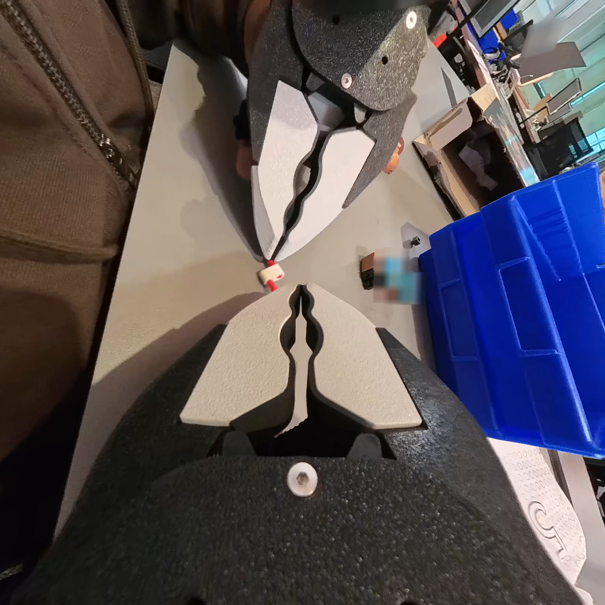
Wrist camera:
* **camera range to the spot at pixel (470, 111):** 16.0 in
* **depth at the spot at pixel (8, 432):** 3.7 in
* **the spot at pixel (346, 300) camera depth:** 8.6 in
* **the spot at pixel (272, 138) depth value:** 5.3 in
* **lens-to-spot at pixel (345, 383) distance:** 2.9 in
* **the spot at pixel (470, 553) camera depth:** 1.6 in
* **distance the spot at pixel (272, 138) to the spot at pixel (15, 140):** 4.0 in
